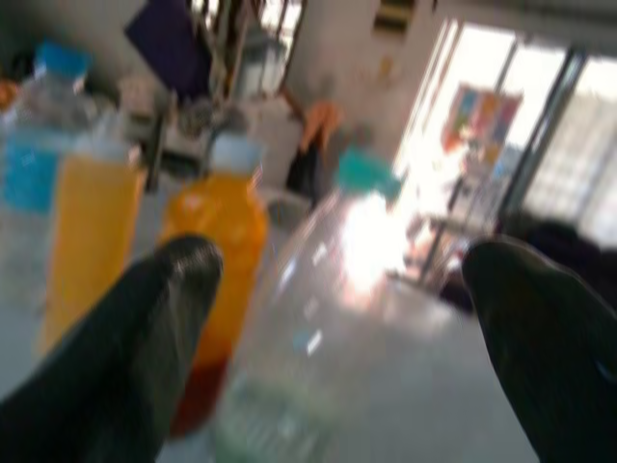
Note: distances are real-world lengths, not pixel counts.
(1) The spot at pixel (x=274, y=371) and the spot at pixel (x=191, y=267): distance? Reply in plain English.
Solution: About 106 mm apart.
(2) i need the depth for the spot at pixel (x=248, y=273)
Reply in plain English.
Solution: Its depth is about 214 mm.
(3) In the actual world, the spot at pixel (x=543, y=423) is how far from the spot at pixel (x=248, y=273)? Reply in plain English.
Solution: My estimate is 164 mm.
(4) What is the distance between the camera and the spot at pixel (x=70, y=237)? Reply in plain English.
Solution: Estimated at 255 mm.
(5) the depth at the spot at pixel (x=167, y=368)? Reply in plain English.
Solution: I'd estimate 69 mm.
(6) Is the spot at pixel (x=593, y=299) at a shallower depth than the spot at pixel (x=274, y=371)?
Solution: Yes.
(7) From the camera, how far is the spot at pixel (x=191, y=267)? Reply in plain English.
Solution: About 80 mm.
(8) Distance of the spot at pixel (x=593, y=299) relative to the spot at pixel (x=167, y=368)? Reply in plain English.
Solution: Around 76 mm.
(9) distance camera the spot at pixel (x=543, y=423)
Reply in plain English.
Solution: About 68 mm from the camera.
